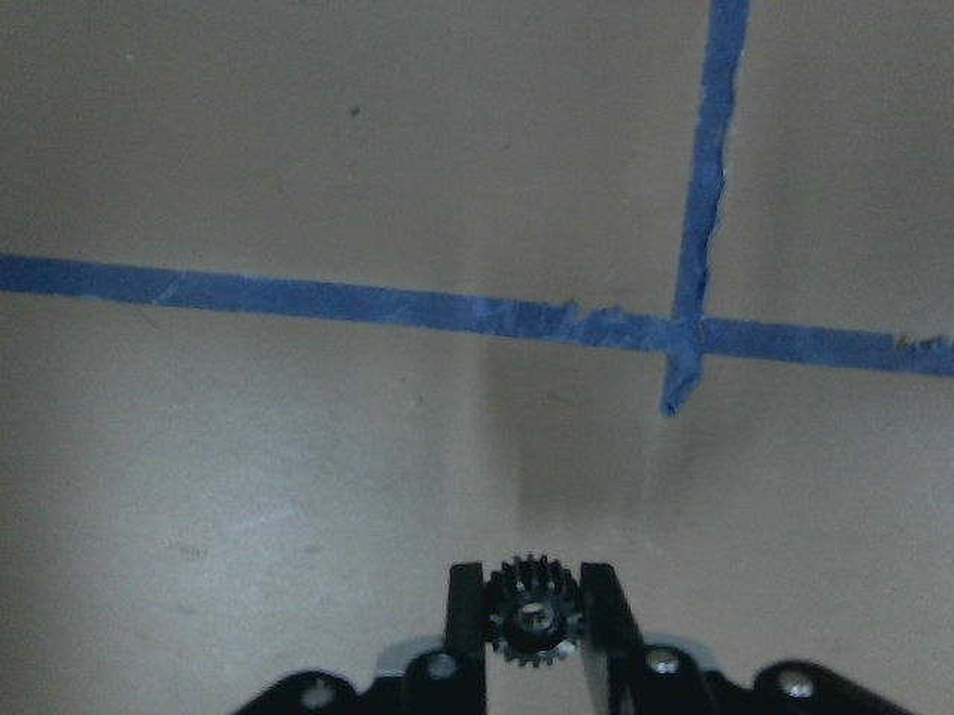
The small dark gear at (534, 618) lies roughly 0.008 meters from the fingertips.
